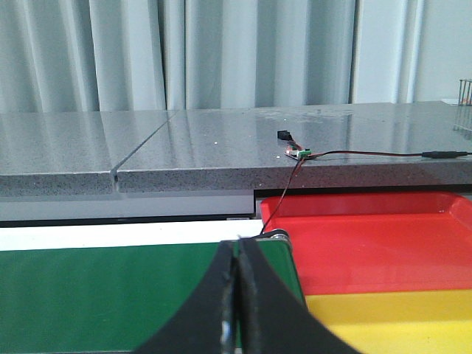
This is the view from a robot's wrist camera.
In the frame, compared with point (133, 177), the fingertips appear lower.
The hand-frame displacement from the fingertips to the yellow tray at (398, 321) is 16.2 cm right, 20.4 cm down and 19.6 cm forward.
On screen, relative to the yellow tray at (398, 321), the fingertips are higher.
